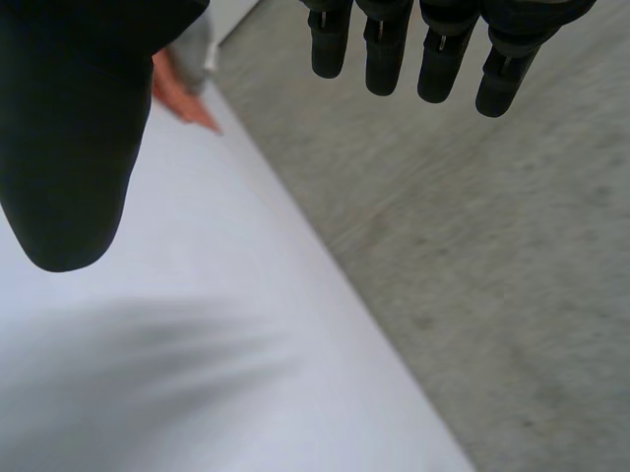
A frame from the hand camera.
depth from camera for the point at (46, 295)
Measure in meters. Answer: Roughly 0.216 m.
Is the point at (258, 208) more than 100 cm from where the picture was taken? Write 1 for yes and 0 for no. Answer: 0
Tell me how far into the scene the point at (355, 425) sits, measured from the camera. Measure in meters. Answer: The point at (355, 425) sits about 0.386 m away.
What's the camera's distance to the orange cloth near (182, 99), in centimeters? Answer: About 57.8 cm.
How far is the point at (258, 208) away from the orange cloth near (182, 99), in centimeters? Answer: The distance is about 19.9 cm.
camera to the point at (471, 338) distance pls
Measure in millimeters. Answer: I'd estimate 619 mm.
